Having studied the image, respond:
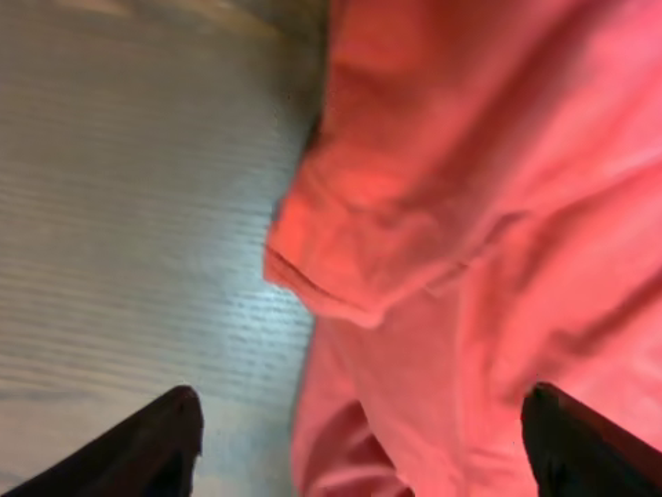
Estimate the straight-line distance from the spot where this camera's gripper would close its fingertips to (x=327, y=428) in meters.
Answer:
0.157

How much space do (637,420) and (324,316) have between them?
0.186 meters

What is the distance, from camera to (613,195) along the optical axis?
0.653 ft

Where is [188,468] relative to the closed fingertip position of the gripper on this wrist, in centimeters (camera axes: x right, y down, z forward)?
(-3.6, 1.2, 0.1)

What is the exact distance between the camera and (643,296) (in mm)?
214

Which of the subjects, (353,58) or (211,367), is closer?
(353,58)

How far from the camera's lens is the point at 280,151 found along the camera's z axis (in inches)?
7.80

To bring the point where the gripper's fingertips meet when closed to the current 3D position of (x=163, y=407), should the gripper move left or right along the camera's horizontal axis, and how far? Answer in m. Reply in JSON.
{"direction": "left", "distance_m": 0.036}

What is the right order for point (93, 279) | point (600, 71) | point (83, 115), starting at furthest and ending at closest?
1. point (93, 279)
2. point (83, 115)
3. point (600, 71)

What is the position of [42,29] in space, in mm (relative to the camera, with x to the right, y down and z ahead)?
(-115, -87, 186)

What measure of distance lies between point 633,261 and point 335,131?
6.22 inches

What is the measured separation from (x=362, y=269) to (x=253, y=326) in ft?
0.208

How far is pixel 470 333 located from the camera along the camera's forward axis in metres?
0.222

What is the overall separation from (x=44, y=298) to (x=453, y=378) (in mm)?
205

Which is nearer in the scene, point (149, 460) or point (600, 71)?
point (149, 460)

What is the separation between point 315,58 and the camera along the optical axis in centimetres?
18.6

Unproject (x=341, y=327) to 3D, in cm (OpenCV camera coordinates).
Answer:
(0.6, 3.9, 22.1)

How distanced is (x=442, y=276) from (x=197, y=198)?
0.118 m

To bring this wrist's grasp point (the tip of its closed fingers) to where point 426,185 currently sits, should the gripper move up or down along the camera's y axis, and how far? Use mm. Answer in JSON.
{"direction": "up", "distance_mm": 62}

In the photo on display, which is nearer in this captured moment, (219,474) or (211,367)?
(211,367)

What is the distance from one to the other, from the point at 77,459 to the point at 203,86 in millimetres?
160

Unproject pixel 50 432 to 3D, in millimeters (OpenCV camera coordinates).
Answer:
(-149, 98, 248)

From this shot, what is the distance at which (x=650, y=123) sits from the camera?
0.185m

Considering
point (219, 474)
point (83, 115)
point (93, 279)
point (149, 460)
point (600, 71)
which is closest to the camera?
point (149, 460)

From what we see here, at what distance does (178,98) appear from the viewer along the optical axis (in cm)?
19.3

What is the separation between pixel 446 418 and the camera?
236mm

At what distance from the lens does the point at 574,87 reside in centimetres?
17.5
